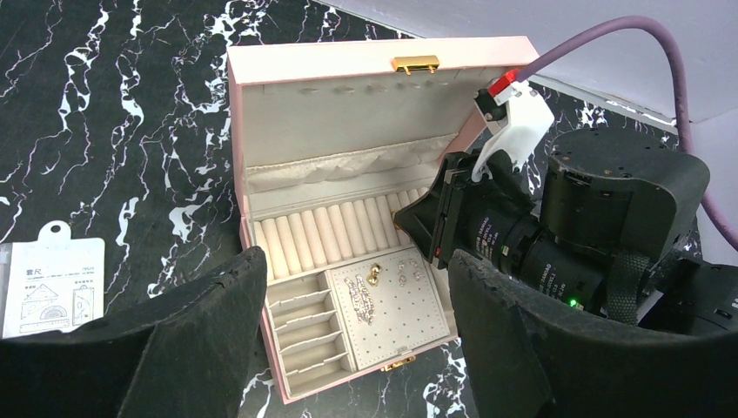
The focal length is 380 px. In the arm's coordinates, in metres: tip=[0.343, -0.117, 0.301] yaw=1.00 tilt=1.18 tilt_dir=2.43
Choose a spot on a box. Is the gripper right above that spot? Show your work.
Box: at (352, 111)
Where the gripper would land: (280, 293)
Gap right in the image ~ 0.032 m
Gap up in the image ~ 0.132 m
Image right, in the arm's axes = (cos(yaw), sin(yaw)) = (cos(1.00), sin(1.00)) = (0.540, 0.841)
Image up, in the arm's axes = (-sin(yaw), cos(yaw)) = (-0.841, 0.540)
Move = gap right * image right + gap up * image up = 0.032 * (0.540, 0.841) + 0.132 * (-0.841, 0.540) = (-0.094, 0.098) m
Target = tip + move = (0.343, -0.117) + (-0.094, 0.098) = (0.249, -0.019) m
Distance to move = sqrt((-0.094)**2 + 0.098**2) = 0.136 m
Lined up (within 0.02 m)? 0.136 >= 0.02, so no
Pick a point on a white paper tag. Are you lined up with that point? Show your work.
White paper tag: at (55, 300)
Where the gripper would land: (280, 293)
Gap right in the image ~ -0.198 m
Gap up in the image ~ -0.007 m
Image right, in the arm's axes = (cos(yaw), sin(yaw)) = (cos(1.00), sin(1.00)) = (0.540, 0.841)
Image up, in the arm's axes = (-sin(yaw), cos(yaw)) = (-0.841, 0.540)
Move = gap right * image right + gap up * image up = -0.198 * (0.540, 0.841) + (-0.007) * (-0.841, 0.540) = (-0.101, -0.170) m
Target = tip + move = (0.343, -0.117) + (-0.101, -0.170) = (0.242, -0.287) m
Distance to move = sqrt((-0.101)**2 + (-0.170)**2) = 0.198 m
Lined up (within 0.02 m)? 0.198 >= 0.02, so no
